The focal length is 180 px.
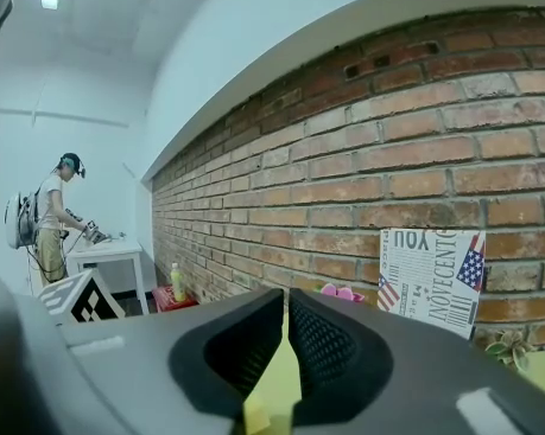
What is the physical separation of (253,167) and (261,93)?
10.76 inches

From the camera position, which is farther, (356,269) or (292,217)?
(292,217)

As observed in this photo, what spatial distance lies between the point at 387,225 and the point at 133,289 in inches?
106.72

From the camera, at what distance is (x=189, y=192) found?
3.344ft

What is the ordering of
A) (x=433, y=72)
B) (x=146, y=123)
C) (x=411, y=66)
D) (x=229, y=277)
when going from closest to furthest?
(x=433, y=72) → (x=411, y=66) → (x=229, y=277) → (x=146, y=123)

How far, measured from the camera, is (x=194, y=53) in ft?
2.38

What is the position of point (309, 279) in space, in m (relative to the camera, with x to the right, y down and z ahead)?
(0.094, 0.162, 0.449)

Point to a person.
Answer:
(57, 215)

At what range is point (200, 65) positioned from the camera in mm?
634

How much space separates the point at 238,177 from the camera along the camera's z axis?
65.5 centimetres

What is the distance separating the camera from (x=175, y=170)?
124.1 cm

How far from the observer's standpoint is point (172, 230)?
1.29m

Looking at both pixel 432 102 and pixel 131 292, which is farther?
pixel 131 292

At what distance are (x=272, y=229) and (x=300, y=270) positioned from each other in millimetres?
148

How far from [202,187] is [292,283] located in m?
0.66

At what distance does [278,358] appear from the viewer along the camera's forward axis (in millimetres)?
312

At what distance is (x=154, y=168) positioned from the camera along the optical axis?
4.670 ft

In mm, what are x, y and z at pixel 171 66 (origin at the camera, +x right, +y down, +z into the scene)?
(-862, -1215, 1102)
